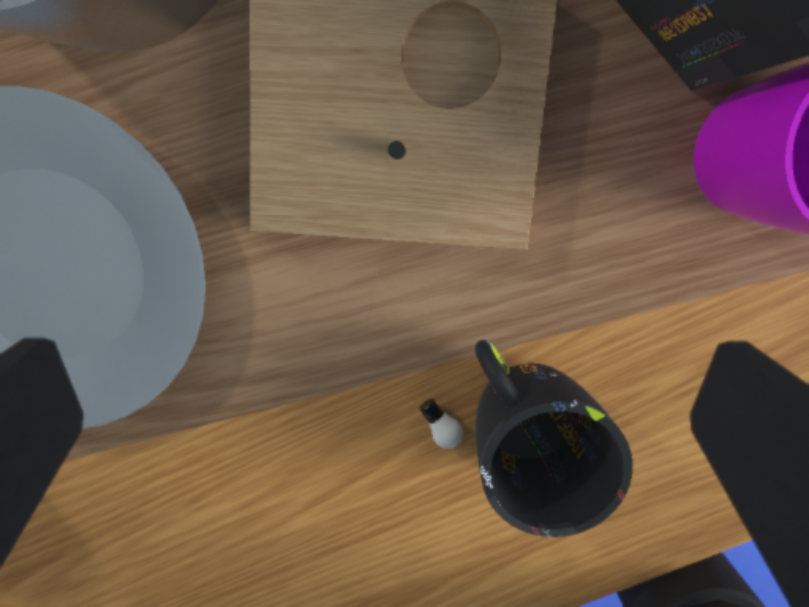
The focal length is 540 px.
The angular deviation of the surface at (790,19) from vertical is 0°.
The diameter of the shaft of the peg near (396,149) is 0.9cm.
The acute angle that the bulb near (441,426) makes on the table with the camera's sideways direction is 55°.
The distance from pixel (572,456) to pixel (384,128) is 23.2cm.
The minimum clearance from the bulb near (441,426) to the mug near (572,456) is 0.9cm.
